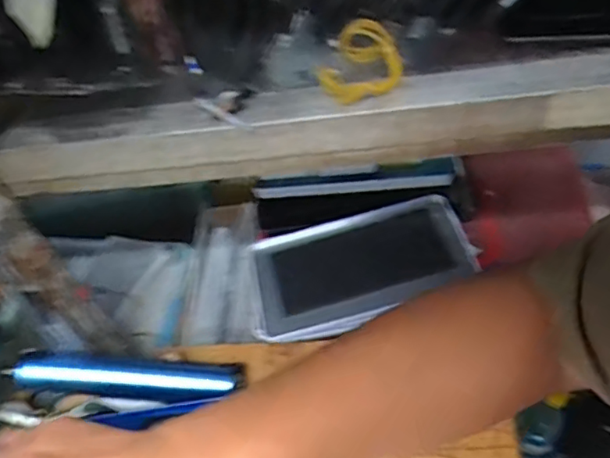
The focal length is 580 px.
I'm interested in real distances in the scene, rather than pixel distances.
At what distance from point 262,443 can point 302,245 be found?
0.789ft

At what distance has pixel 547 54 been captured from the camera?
28.4 cm

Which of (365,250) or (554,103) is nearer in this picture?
(554,103)

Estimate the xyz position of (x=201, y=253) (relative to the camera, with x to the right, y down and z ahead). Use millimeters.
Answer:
(-114, 27, 635)

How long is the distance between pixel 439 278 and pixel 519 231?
0.116 metres

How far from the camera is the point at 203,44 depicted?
1.054ft

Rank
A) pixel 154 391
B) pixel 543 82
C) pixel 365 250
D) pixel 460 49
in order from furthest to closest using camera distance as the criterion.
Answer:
pixel 365 250 → pixel 154 391 → pixel 460 49 → pixel 543 82

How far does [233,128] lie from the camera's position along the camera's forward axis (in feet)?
0.978

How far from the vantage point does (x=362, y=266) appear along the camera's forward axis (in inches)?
19.02

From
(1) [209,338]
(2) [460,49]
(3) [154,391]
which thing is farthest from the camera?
(1) [209,338]

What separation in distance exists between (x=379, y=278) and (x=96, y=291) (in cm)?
32.6

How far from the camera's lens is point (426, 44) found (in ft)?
1.045

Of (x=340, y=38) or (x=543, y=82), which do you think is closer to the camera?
(x=543, y=82)

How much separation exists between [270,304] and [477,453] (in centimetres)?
19.2

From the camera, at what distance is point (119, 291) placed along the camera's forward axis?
0.611 metres

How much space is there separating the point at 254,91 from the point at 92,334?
0.227m

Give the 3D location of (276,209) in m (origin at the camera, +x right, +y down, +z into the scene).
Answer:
(-0.027, -0.018, 0.532)

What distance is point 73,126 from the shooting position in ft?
1.047

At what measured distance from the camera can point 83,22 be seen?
1.077 feet

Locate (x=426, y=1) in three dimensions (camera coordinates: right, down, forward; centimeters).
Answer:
(6.4, -12.0, 30.5)

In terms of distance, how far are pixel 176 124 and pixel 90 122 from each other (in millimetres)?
53

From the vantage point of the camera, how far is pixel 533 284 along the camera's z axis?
0.325 meters

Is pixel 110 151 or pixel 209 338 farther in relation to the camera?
pixel 209 338
